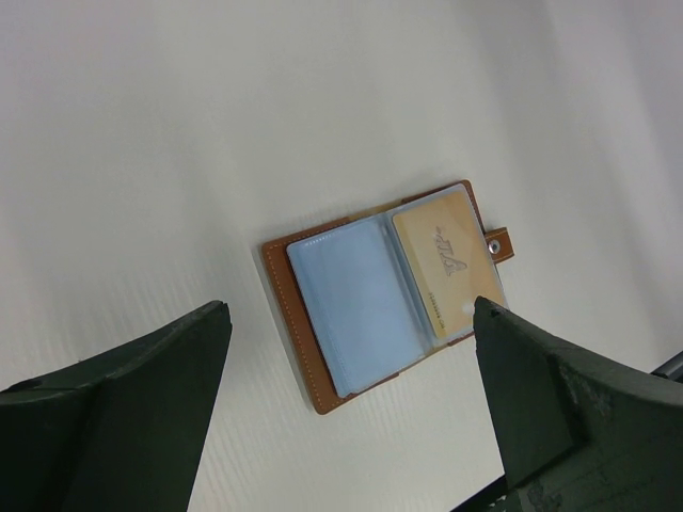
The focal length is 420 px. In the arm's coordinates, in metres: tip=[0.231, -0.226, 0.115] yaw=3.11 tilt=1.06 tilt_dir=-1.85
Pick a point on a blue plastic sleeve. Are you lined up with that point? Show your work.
Blue plastic sleeve: pixel (353, 309)
Spot straight below the gripper: (283, 311)
Offset right in the image ≈ 0.042 m
Offset up in the image ≈ 0.001 m
Image right, in the arm's axes = (cos(yaw), sin(yaw)) = (cos(3.11), sin(3.11)) = (-1.000, 0.032)
Image up, in the arm's axes = (-sin(yaw), cos(yaw)) = (-0.032, -1.000)
Move = offset right × image right + offset up × image up = 0.042 × (-1.000, 0.032) + 0.001 × (-0.032, -1.000) = (-0.042, 0.000) m
Goal = tip + move = (0.231, -0.226) + (-0.042, 0.000) = (0.189, -0.226) m
Length of the move = √((-0.042)² + 0.000²) = 0.042 m
Lined up (within 0.02 m)? 0.042 ≥ 0.02, so no
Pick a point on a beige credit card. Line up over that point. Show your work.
Beige credit card: pixel (443, 256)
Spot straight below the gripper: (283, 311)
Offset right in the image ≈ 0.104 m
Offset up in the image ≈ 0.036 m
Image right, in the arm's axes = (cos(yaw), sin(yaw)) = (cos(3.11), sin(3.11)) = (-1.000, 0.032)
Image up, in the arm's axes = (-sin(yaw), cos(yaw)) = (-0.032, -1.000)
Move = offset right × image right + offset up × image up = 0.104 × (-1.000, 0.032) + 0.036 × (-0.032, -1.000) = (-0.105, -0.033) m
Goal = tip + move = (0.231, -0.226) + (-0.105, -0.033) = (0.126, -0.259) m
Length of the move = √((-0.105)² + (-0.033)²) = 0.110 m
Lined up to begin with (within 0.02 m)? 0.110 ≥ 0.02, so no
